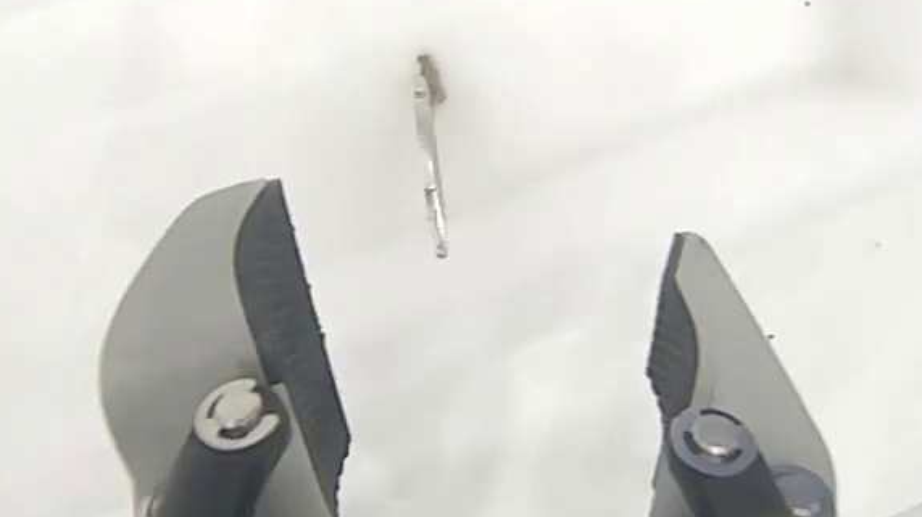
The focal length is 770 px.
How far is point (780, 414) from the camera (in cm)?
9.7
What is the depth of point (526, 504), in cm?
26.3
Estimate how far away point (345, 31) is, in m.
0.17
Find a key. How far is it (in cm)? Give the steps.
Position in the image: (429, 148)
Endpoints: (428, 53), (432, 242)
Apparent size = √((432 - 428)² + (242 - 53)²) = 189 px
True size ≈ 4.9 cm
Depth = focal length · true size / apparent size = 770 · 4.9 / 189 = 20.0 cm
